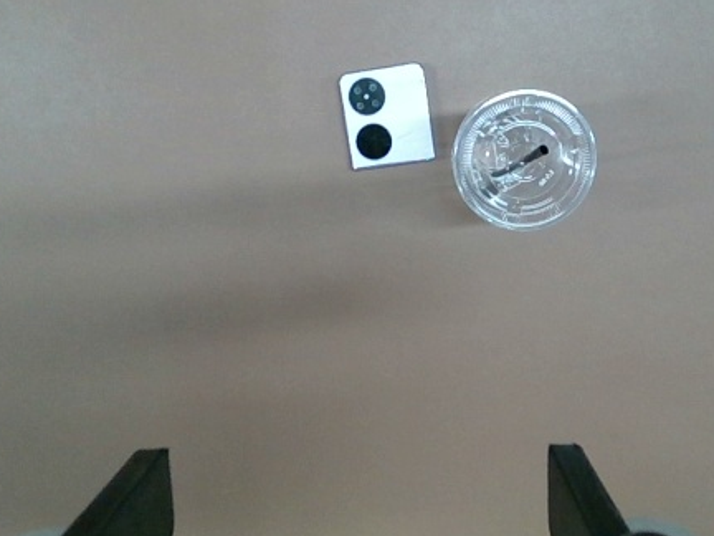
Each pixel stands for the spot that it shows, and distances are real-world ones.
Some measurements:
how far is it the spot at pixel (x=637, y=293) to the spot at pixel (x=376, y=492)
Answer: 32.9 cm
Find the distance between the spot at pixel (x=376, y=492) and the camera.
Answer: 67.1 cm
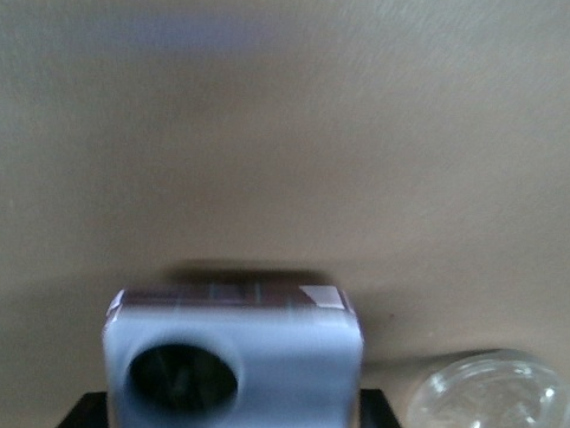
how far is it the spot at pixel (x=499, y=116) to the spot at pixel (x=214, y=52)
Answer: 8.3 cm
Find the distance between the spot at pixel (x=214, y=52) and the camera.
Answer: 12.4 cm
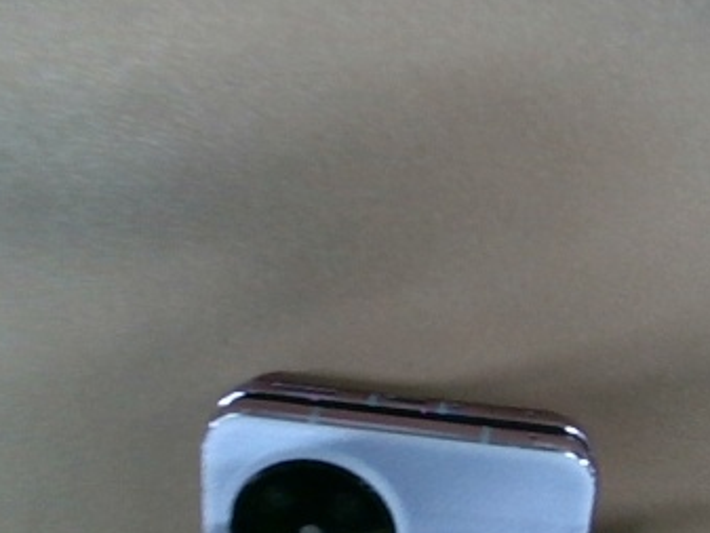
how far is it the spot at pixel (x=205, y=357) to the spot at pixel (x=264, y=41)
Answer: 6.3 cm
Find the distance between the spot at pixel (x=264, y=41) and the camera.
Answer: 15.0 cm
